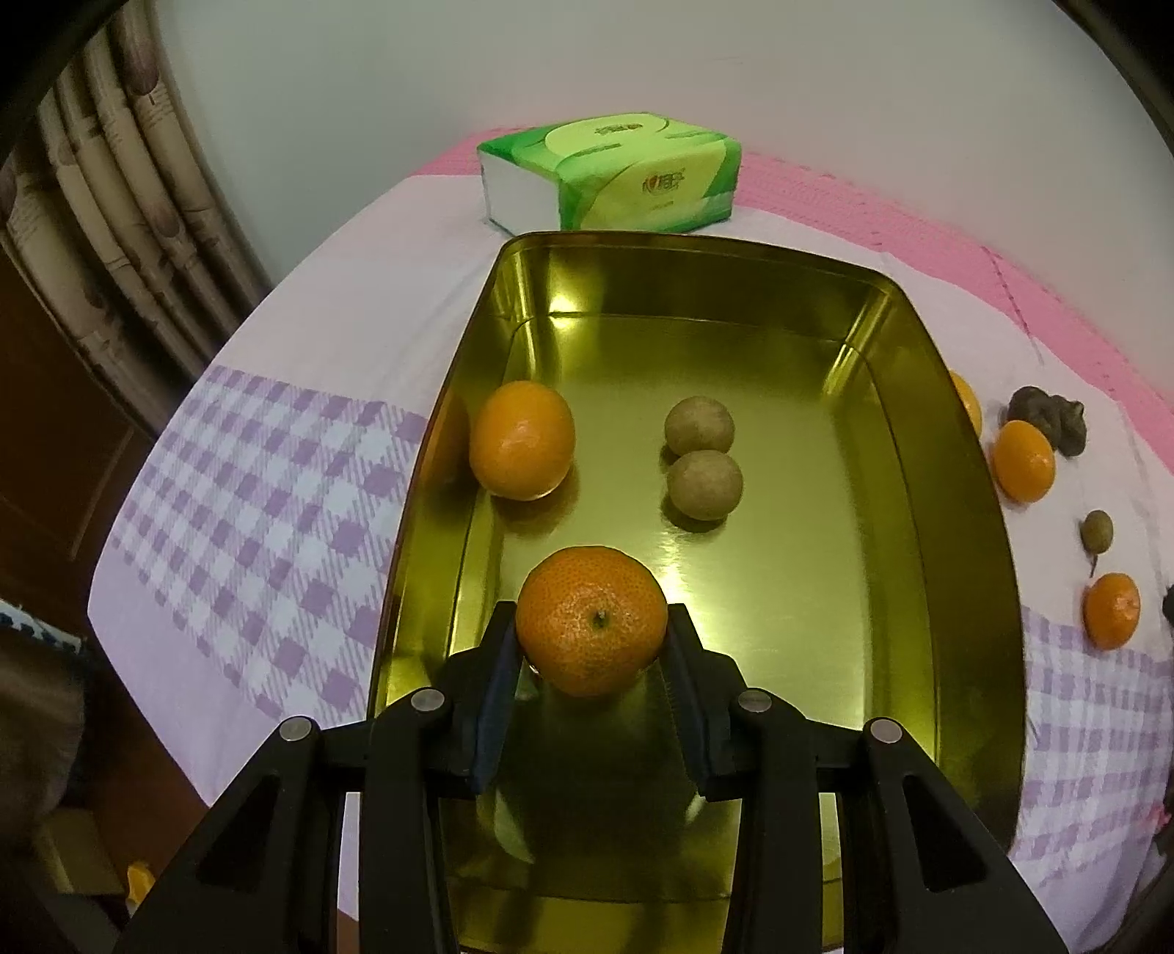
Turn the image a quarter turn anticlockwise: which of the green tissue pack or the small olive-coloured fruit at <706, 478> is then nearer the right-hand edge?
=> the small olive-coloured fruit
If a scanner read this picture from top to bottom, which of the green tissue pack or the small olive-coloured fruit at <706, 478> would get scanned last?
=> the small olive-coloured fruit
